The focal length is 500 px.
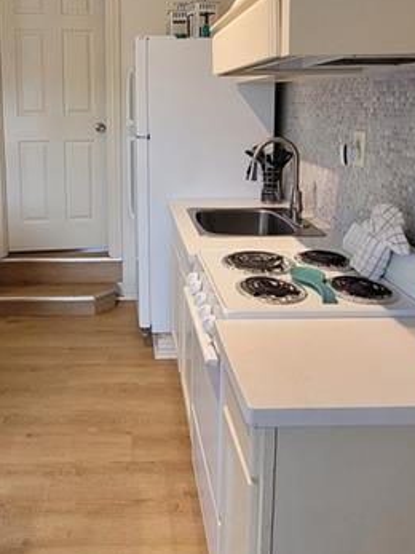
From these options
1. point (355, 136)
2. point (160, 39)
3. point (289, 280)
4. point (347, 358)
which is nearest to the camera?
point (347, 358)

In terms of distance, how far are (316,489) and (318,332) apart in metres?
0.33

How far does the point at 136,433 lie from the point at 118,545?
53 centimetres

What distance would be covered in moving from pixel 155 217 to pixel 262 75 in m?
1.04

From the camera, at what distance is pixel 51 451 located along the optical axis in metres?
2.16

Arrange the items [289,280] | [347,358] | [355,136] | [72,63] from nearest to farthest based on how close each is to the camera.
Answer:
1. [347,358]
2. [289,280]
3. [355,136]
4. [72,63]

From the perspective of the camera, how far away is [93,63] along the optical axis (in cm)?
325

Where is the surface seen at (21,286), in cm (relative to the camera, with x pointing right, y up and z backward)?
(-130, -4, -342)

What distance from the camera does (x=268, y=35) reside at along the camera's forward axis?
103 cm

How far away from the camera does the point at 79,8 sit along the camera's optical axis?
310cm

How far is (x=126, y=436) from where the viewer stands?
89.1 inches

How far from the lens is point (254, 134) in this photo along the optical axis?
8.67 ft

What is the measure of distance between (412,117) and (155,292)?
1.67 m

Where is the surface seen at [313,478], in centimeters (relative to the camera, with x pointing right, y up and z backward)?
(18, -34, -103)

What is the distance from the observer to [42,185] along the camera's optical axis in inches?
137

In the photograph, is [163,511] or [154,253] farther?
[154,253]

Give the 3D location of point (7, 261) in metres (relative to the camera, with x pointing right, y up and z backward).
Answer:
(-1.41, 0.13, -3.42)

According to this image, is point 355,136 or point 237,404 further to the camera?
point 355,136

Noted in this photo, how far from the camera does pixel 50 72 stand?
10.5ft

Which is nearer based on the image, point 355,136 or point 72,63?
point 355,136

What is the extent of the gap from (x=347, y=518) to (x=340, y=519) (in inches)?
0.5

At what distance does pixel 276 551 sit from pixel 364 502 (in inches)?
7.3

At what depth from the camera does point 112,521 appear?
6.15 feet
